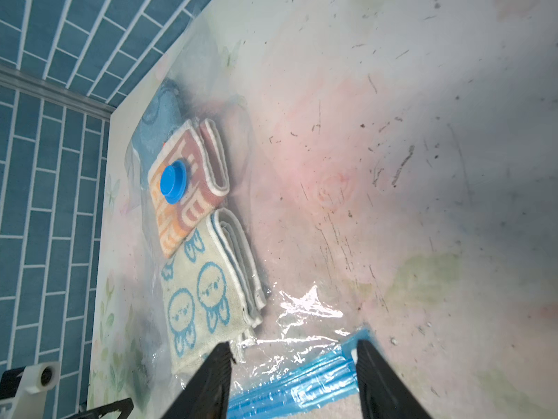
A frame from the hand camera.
**Question:** So how far away from us is the point at <27, 352> in this picture? A rough figure will do.
**Answer:** 0.55 m

**Question:** So how far away from us is the point at <459, 159> in this picture? A rough figure will do.
**Answer:** 0.14 m

**Question:** So how far away from us is the point at <384, 60> in this picture? A rough figure will do.
**Answer:** 0.18 m

